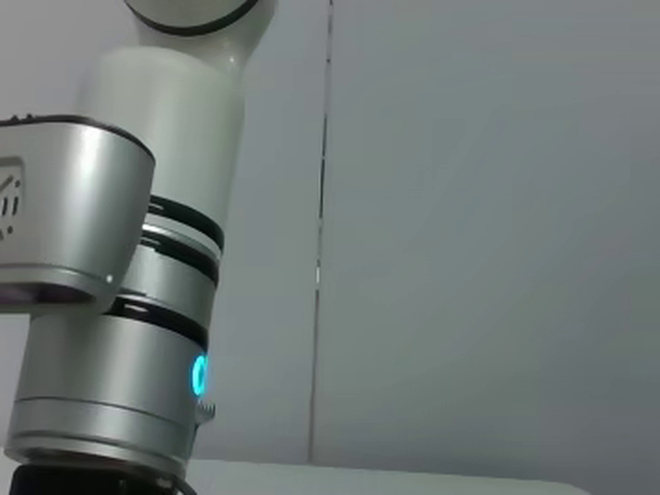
What's the camera's distance to the spot at pixel (533,125), in centimetres?
=> Approximately 77.1 cm.
Tell me the distance between the camera and the spot at pixel (17,86). (in centimetres)
=> The spot at pixel (17,86) sits about 75.9 cm away.
How far does the spot at pixel (49,28) lie from the point of view of this shot, in centimetres?
=> About 75.4 cm.
Measure how far the spot at pixel (562,184) and the spot at pixel (49,28) are from each other. (in centimetres)
=> Straight line: 35.7 cm.
Tell me the distance from the viewpoint to the spot at pixel (562,184). (in centimetres)
=> Maybe 77.7 cm.
From the spot at pixel (523,184), how far is the spot at pixel (273,316), in centimetres?
=> ~19.3 cm
Straight-line distance, the spot at pixel (533,125) to the spot at pixel (17,86), in centimetres?
=> About 34.5 cm, straight-line.
The spot at pixel (273,316) is how far from the camera, in centimetres?
=> Maybe 79.3 cm.
